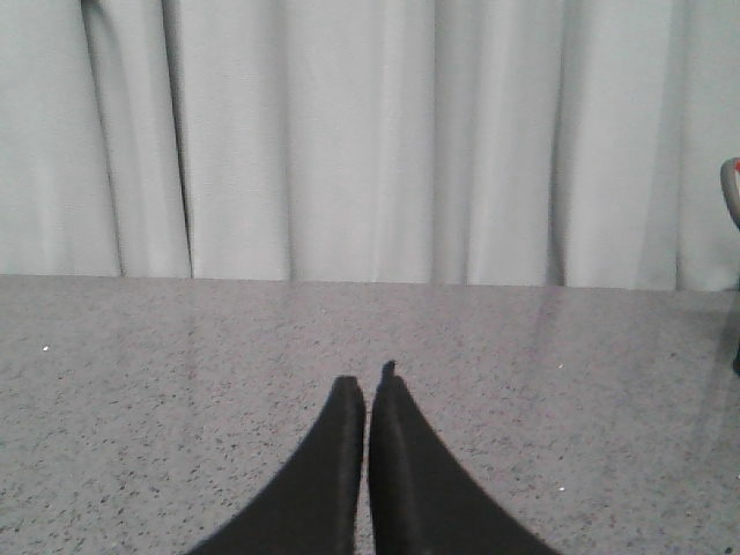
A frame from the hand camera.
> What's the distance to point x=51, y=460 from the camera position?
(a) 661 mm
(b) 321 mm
(b) 321 mm
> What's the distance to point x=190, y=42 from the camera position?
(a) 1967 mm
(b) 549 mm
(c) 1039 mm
(b) 549 mm
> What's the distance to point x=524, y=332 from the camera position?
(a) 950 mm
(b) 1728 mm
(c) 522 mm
(c) 522 mm
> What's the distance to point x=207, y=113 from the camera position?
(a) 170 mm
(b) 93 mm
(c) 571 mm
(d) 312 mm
(c) 571 mm
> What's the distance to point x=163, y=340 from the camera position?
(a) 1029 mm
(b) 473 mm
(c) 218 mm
(b) 473 mm
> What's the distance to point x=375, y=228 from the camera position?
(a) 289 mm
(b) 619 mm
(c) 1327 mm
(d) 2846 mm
(b) 619 mm
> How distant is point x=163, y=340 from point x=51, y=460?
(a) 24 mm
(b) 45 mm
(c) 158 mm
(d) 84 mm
(c) 158 mm
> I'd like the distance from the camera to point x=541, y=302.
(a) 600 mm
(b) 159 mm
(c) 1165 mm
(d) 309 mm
(a) 600 mm
